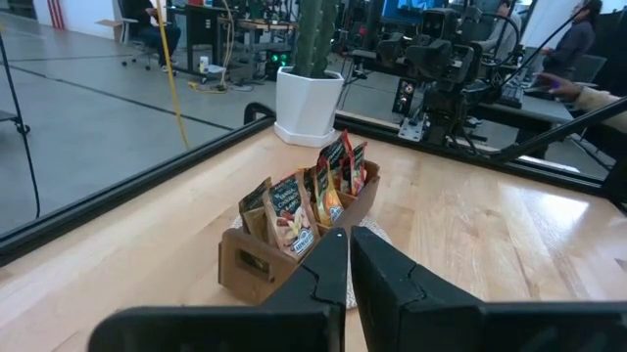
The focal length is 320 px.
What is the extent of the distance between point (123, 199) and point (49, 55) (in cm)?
519.2

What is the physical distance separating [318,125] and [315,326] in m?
0.614

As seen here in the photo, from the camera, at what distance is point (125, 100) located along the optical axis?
328.0cm

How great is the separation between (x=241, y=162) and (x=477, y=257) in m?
0.384

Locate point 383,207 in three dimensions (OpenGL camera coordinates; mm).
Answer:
(101, -43, -478)

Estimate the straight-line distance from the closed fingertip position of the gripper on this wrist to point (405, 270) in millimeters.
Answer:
40

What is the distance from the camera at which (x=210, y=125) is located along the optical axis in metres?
2.995

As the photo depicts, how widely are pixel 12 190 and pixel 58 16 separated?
488.4cm

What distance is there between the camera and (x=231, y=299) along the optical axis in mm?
289

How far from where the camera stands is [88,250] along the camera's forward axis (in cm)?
31.5

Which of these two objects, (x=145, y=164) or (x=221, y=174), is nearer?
(x=221, y=174)

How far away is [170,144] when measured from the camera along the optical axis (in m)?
2.525

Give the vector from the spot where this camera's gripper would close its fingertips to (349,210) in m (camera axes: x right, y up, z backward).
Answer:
(0.028, -0.017, -0.255)

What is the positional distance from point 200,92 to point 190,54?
2.797 ft

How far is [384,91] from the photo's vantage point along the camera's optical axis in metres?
4.840

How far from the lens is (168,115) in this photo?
306.4 centimetres

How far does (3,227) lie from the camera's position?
1.465m

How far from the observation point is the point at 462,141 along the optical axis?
2.526 feet

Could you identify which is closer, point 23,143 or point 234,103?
point 23,143

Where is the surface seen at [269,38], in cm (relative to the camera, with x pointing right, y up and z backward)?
(-70.4, 213.9, -481.0)

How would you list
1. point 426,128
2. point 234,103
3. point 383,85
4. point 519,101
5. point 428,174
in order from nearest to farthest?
point 428,174 < point 426,128 < point 519,101 < point 234,103 < point 383,85

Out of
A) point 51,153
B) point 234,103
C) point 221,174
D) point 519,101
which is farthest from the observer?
point 234,103

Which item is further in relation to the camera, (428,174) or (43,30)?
(43,30)

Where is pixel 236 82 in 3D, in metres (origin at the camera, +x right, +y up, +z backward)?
(-1.149, 1.393, -4.572)

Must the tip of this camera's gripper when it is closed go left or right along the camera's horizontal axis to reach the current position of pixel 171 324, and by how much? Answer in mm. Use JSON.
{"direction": "left", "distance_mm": 26}

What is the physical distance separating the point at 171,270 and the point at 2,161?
244.1cm

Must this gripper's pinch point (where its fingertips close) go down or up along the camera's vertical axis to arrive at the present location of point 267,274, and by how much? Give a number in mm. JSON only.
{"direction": "down", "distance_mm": 63}
